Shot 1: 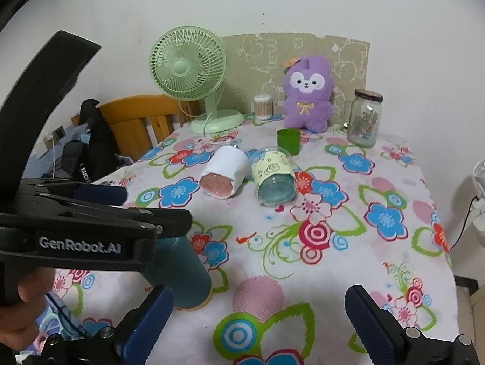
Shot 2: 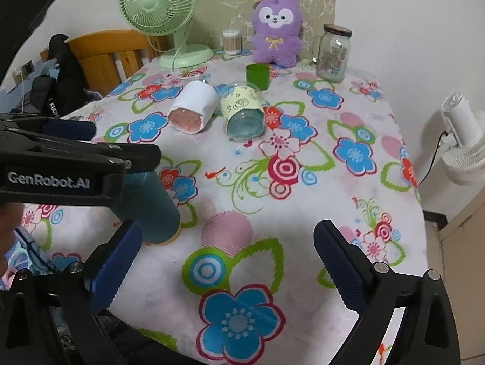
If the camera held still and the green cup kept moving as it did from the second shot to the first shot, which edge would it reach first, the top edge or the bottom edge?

The bottom edge

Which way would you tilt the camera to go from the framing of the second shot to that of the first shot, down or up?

Up

